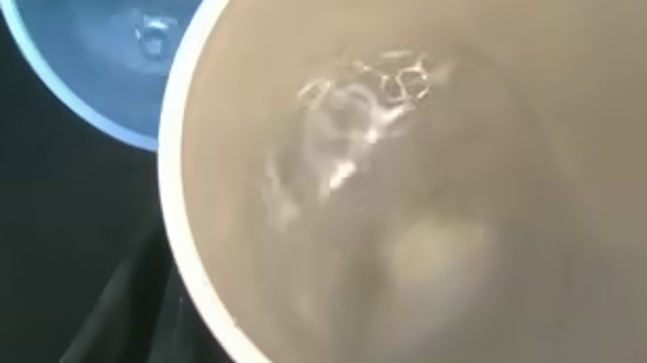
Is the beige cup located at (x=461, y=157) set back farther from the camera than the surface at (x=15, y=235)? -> no
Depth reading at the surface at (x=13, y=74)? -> About 23.2 centimeters from the camera.
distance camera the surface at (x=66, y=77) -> 16.0 centimeters from the camera.
